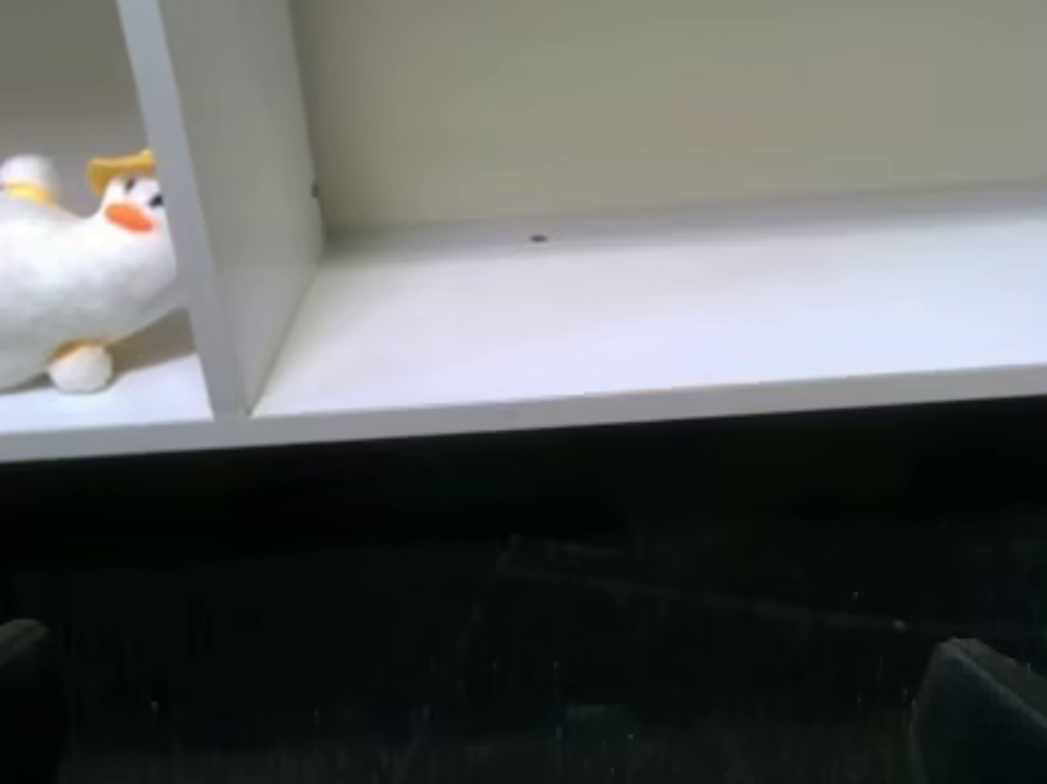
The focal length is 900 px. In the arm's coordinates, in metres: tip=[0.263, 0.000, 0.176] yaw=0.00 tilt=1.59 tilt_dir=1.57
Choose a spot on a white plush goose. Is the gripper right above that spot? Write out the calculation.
White plush goose: at (31, 283)
Going straight down, the gripper lands: below the image
Gap right in the image ≈ -0.169 m
Gap up in the image ≈ 0.216 m
Image right, in the arm's axes = (cos(yaw), sin(yaw)) = (cos(0.00), sin(0.00)) = (1.000, 0.000)
Image up, in the arm's axes = (-sin(yaw), cos(yaw)) = (0.000, 1.000)
Move = gap right × image right + gap up × image up = -0.169 × (1.000, 0.000) + 0.216 × (0.000, 1.000) = (-0.169, 0.216) m
Goal = tip + move = (0.263, 0.000) + (-0.169, 0.216) = (0.094, 0.216) m
Distance to move = √((-0.169)² + 0.216²) = 0.274 m
Lined up (within 0.02 m)? 0.274 ≥ 0.02, so no
